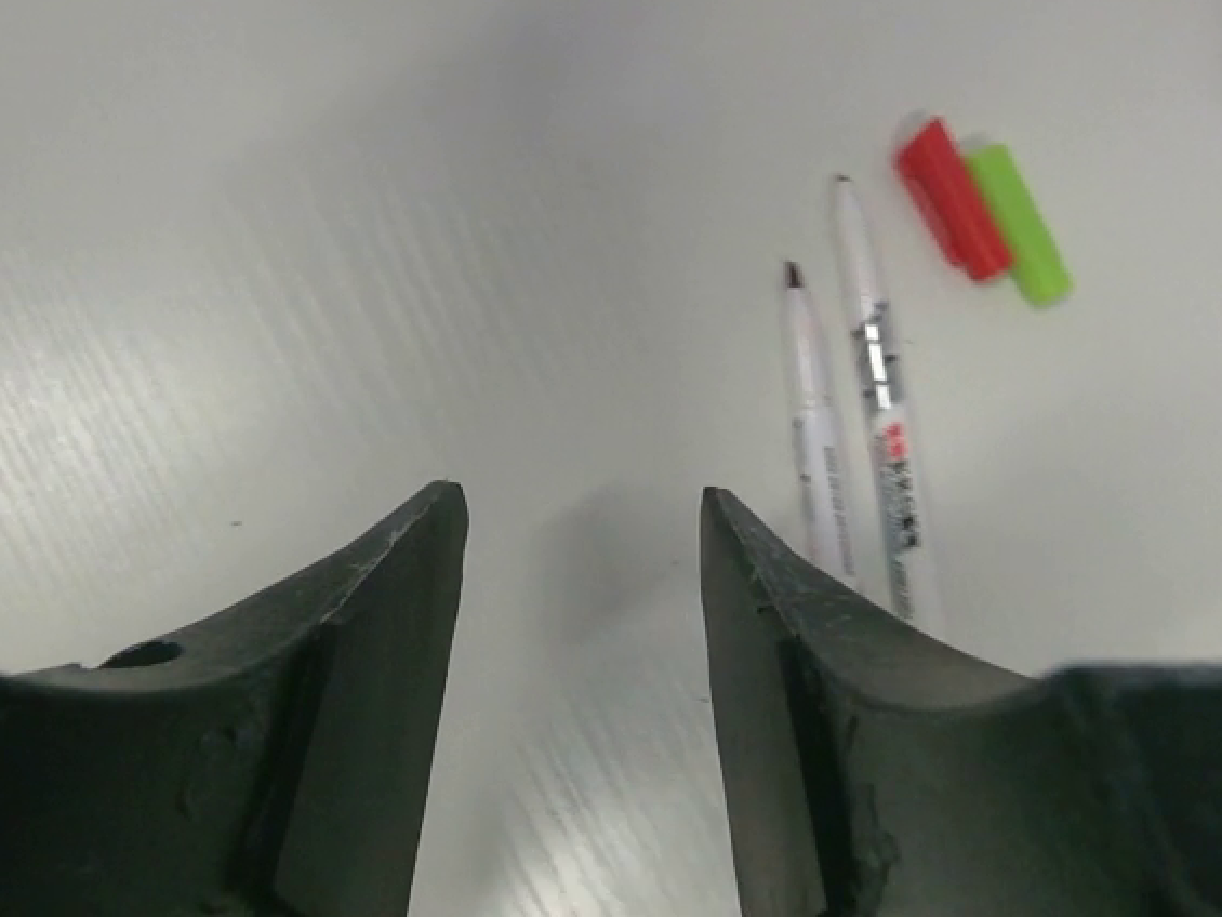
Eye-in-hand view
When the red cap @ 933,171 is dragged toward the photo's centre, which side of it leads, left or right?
Left
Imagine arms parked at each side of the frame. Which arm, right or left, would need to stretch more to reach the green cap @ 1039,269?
Left
